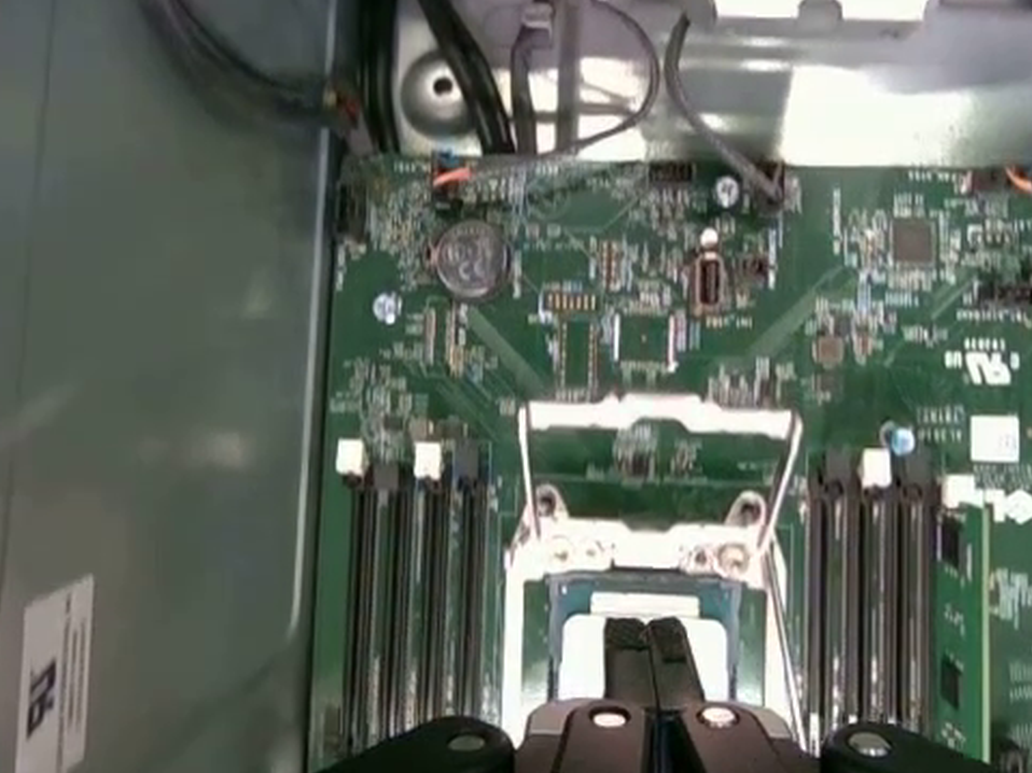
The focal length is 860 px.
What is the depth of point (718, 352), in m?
0.23
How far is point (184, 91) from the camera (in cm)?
16.4
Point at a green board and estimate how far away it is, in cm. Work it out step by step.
Pixel: (944, 313)
Edge pixels: (791, 717), (807, 170)
Span in pixels = √((807 − 791)² + (717 − 170)²) = 547 px
Actual span ≈ 14.8 cm
Distance from the camera = focal length × actual span ÷ span in pixels = 860 × 14.8 ÷ 547 = 23.3 cm
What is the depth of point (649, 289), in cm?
23.8
